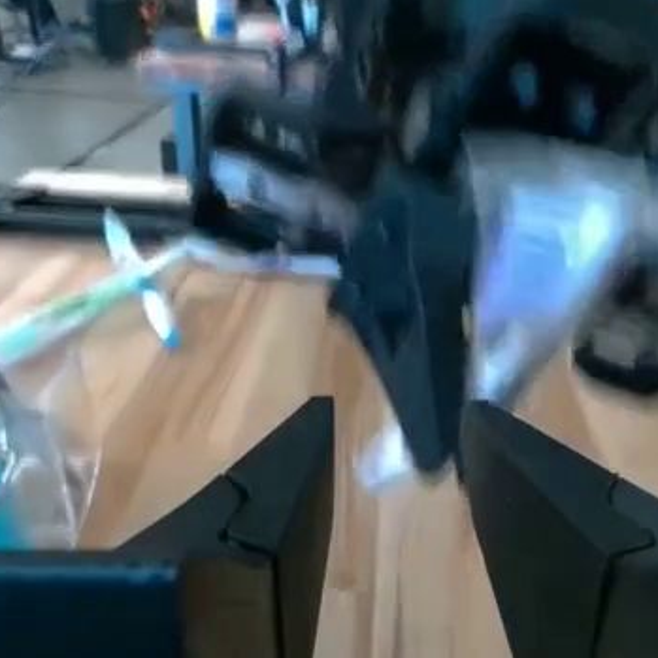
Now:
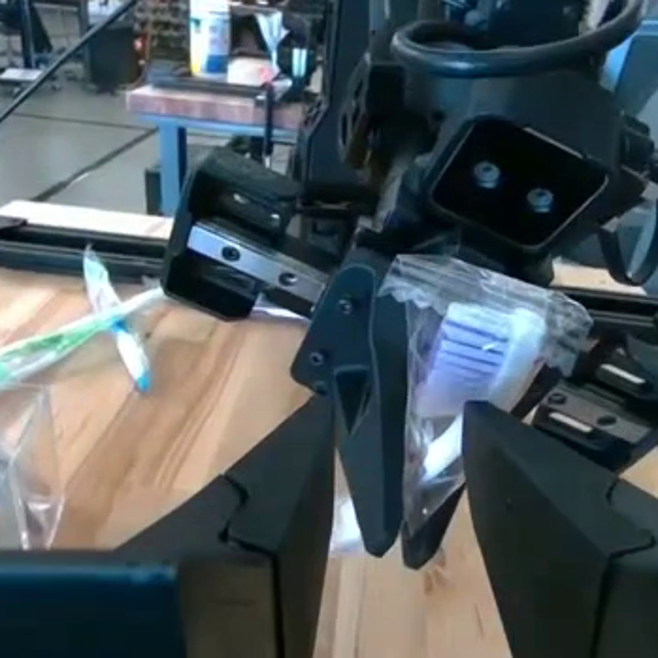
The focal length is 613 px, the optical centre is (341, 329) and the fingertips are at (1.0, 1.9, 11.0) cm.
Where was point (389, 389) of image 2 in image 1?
[433, 314]
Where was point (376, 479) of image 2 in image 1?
[424, 402]
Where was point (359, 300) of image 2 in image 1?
[396, 229]
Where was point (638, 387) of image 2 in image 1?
out of view
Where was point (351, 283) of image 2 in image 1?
[387, 211]
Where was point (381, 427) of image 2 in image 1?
[428, 351]
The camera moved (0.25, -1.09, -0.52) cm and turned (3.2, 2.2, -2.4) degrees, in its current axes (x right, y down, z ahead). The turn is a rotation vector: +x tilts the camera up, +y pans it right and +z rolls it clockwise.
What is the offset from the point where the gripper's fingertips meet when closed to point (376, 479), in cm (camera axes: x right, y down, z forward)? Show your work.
In image 1: (424, 402)
Lens distortion: small
Corrected for the turn = (424, 402) rotated by (-3.2, -2.2, 2.4) degrees = (397, 440)
Disparity in y = 440 − 479 = -39 px
Pixels from centre = 440 − 329 = 111 px
Depth = (focal length × move down − pixels from centre × move ahead) / disparity = (613 × (-1.09) − 111 × (-0.52)) / (-39) = (-668.17 − (-57.72)) / (-39) = -610.45 / (-39) = 15.7 cm
Right of the camera = (x − centre x) × depth / focal length = (376 − 341) × 15.7 / 613 = 0.9 cm
Down from the camera = (y − centre y) × depth / focal length = (479 − 329) × 15.7 / 613 = 3.8 cm
From the fingertips = (right, down, depth) − fingertips = (0.9, 3.8, 15.7) − (1.0, 1.9, 11.0) = (-0.1, 1.9, 4.7) cm
Would closing now pinch that exact spot? no
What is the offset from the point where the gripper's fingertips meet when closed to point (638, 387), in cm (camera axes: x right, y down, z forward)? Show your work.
In image 1: out of view, so can't triangulate
Depth ≈ 20.2 cm
Right of the camera = (x − centre x) × depth / focal length = (638 − 341) × 20.2 / 613 = 9.8 cm
Down from the camera = (y − centre y) × depth / focal length = (387 − 329) × 20.2 / 613 = 1.9 cm
From the fingertips = (right, down, depth) − fingertips = (9.8, 1.9, 20.2) − (1.0, 1.9, 11.0) = (8.8, 0.0, 9.2) cm
Would closing now pinch that exact spot? no
